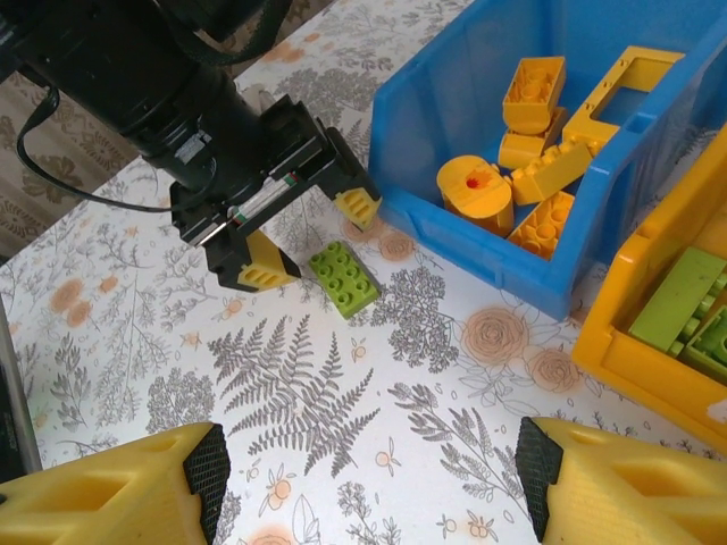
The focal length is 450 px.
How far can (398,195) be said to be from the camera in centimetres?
30.2

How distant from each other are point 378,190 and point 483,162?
3.15 inches

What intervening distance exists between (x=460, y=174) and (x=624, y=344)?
161 millimetres

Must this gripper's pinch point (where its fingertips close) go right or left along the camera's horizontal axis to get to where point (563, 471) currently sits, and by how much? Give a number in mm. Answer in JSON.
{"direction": "right", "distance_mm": 32}

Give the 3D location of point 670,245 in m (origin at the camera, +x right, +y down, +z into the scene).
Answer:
(0.158, -0.014, 0.228)

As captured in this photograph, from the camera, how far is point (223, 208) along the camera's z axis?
24.2 cm

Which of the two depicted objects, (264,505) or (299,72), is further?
(299,72)

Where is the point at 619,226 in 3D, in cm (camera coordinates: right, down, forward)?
(14.2, -2.6, 24.8)

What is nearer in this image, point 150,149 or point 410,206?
point 150,149

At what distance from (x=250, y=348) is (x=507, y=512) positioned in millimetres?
210

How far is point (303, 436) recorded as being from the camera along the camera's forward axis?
0.290m

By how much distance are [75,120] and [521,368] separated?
61.1 cm

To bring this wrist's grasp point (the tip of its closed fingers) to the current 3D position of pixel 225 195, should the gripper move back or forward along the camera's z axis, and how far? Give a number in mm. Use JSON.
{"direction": "forward", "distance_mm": 143}

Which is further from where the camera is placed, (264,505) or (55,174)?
(55,174)

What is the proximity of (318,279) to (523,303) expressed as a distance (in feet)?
0.517

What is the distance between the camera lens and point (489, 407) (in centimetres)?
26.2

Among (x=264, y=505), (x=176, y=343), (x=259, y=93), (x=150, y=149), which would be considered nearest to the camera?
(x=150, y=149)

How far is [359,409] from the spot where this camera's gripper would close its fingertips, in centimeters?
20.2

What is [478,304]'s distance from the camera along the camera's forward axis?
30.0 cm

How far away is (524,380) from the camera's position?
10.39 inches

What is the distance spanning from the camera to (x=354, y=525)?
0.252 meters

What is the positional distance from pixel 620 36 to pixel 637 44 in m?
0.014

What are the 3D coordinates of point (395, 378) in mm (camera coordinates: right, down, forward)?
(19, 70, 291)

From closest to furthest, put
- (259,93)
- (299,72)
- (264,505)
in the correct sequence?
(264,505)
(259,93)
(299,72)

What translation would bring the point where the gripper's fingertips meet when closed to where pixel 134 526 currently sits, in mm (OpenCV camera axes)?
(-32, -1, -34)

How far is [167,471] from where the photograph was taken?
6.9cm

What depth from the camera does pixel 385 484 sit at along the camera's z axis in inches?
10.16
